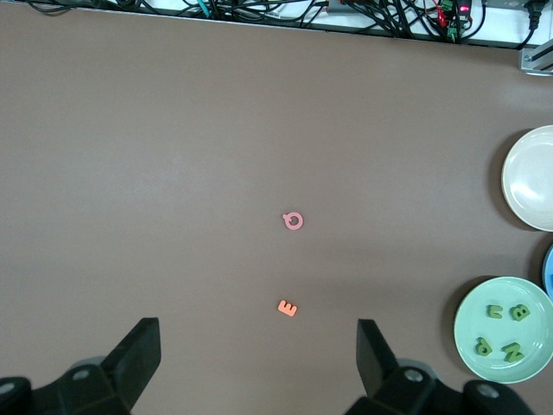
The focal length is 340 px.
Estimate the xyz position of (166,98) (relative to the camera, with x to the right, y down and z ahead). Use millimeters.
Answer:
(-210, -210, 620)

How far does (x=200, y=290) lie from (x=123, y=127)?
0.334 m

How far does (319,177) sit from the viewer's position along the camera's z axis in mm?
631

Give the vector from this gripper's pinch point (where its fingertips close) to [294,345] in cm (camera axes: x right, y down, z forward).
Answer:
(3.8, 19.0, 46.5)

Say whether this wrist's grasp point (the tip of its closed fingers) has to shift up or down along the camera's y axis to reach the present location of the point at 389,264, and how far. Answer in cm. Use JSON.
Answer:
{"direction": "down", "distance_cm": 4.0}

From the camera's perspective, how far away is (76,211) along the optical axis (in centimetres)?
61.4

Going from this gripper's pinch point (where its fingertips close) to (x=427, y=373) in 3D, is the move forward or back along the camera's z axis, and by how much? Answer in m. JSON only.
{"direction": "back", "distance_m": 0.058}

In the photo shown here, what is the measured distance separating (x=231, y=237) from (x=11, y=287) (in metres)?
0.412

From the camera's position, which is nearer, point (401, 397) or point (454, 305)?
point (401, 397)

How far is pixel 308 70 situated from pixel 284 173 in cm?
20.0

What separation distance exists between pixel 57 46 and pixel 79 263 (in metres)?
0.403

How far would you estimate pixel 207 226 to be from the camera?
0.623 metres

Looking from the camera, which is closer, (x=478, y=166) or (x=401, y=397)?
(x=401, y=397)

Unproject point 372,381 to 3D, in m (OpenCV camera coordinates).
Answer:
(0.035, 0.063, 0.123)

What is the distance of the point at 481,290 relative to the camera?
63.4cm

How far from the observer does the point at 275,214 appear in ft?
2.060

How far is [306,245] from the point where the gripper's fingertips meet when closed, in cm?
47.0

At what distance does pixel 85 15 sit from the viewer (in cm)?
61.5

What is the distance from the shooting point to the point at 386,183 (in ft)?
2.086

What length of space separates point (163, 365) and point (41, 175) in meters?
0.417

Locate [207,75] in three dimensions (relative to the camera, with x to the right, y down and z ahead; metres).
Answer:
(-0.133, -0.253, 0.623)

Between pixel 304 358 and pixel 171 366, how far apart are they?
0.817ft

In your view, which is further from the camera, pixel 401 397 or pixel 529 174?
pixel 529 174

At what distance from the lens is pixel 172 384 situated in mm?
620

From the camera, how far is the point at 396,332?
0.636 meters
